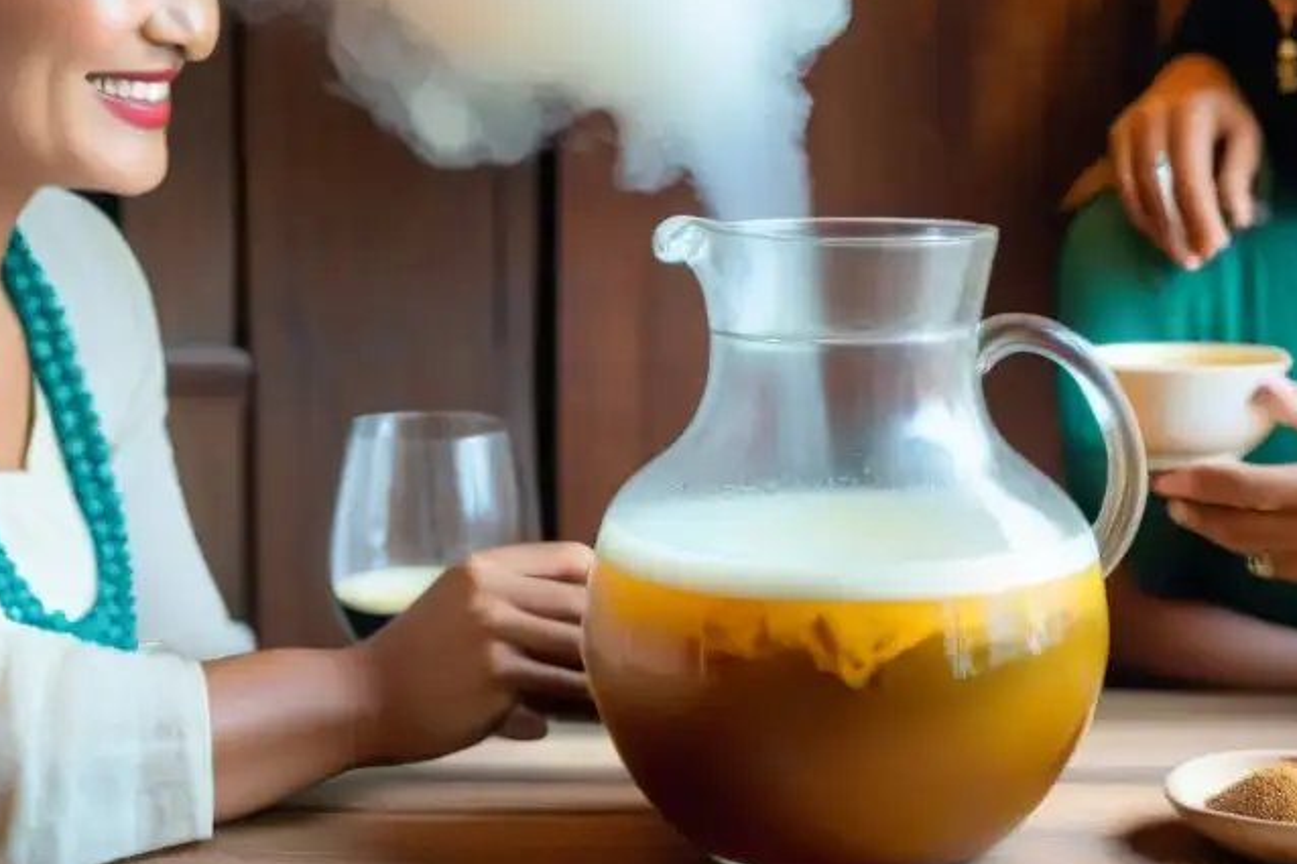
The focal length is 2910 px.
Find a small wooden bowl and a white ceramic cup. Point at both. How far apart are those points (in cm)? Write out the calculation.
Small wooden bowl: pixel (1295, 836), depth ~ 108.6 cm
White ceramic cup: pixel (1196, 397), depth ~ 126.7 cm
Difference in the image plane ~ 15.5 cm
Depth difference = 126.7 - 108.6 = 18.1 cm
Total distance = sqrt(difference in the image plane**2 + depth difference**2) = sqrt(15.5**2 + 18.1**2) = 23.8 cm
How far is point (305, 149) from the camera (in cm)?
174.5
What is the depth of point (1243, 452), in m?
1.31
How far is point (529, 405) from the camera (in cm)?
177.8
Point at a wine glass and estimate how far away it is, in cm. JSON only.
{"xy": [419, 507], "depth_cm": 130.2}
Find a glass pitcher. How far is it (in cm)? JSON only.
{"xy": [854, 562], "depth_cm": 105.2}
